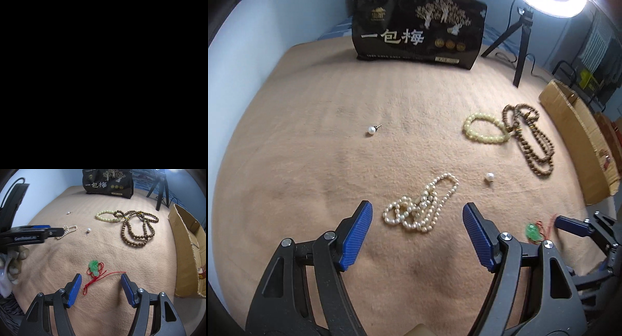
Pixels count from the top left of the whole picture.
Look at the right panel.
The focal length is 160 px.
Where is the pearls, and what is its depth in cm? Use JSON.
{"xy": [422, 204], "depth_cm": 12.6}
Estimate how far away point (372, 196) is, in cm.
13.4
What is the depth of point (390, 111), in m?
0.183
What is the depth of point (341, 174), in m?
0.140
